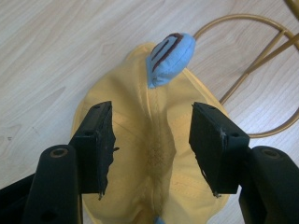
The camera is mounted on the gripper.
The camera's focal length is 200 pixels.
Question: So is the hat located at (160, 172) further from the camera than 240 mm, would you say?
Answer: no

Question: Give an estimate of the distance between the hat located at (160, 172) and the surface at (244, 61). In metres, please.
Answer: 0.211 m

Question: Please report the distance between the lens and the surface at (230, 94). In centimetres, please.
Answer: 25.5 cm

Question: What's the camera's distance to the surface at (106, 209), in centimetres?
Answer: 13.4 cm

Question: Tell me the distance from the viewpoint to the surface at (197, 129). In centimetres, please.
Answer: 10.1 cm

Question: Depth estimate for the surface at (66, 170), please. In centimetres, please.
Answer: 6.1 cm

